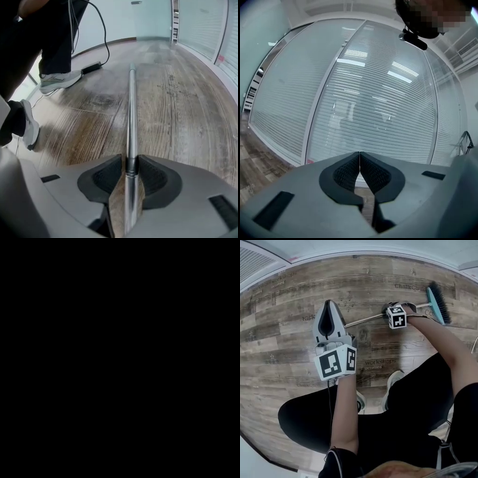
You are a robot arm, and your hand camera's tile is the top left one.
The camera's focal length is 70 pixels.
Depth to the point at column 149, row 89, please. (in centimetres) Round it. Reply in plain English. 17 cm.
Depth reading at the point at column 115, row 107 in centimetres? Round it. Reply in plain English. Its depth is about 17 cm.
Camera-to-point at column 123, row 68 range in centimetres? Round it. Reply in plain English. It's roughly 27 cm from the lens.
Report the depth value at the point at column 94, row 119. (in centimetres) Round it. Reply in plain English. Looks like 16 cm.
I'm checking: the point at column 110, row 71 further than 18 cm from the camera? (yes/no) yes
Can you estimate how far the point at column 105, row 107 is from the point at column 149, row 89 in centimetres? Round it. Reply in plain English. 12 cm or so.
